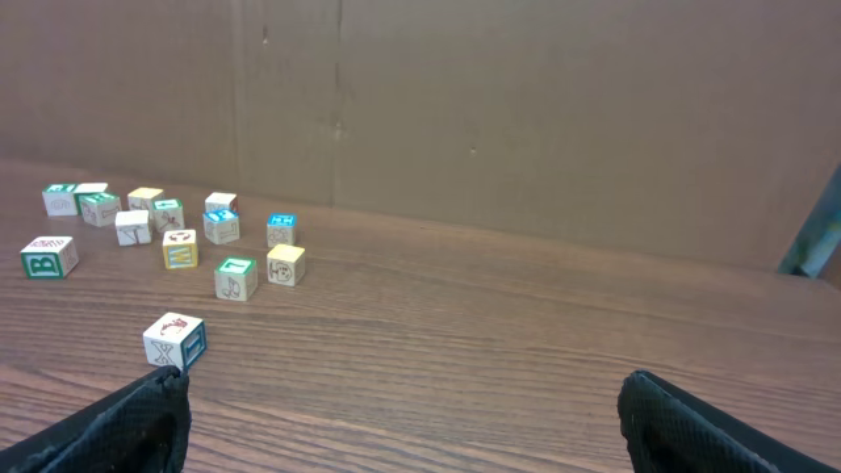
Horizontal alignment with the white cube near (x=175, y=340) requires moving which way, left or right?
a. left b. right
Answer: a. left
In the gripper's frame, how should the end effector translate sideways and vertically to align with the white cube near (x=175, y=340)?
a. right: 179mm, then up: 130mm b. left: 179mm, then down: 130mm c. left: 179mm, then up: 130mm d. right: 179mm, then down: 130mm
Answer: b. left: 179mm, then down: 130mm
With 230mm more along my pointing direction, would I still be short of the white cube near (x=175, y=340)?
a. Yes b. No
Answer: b. No
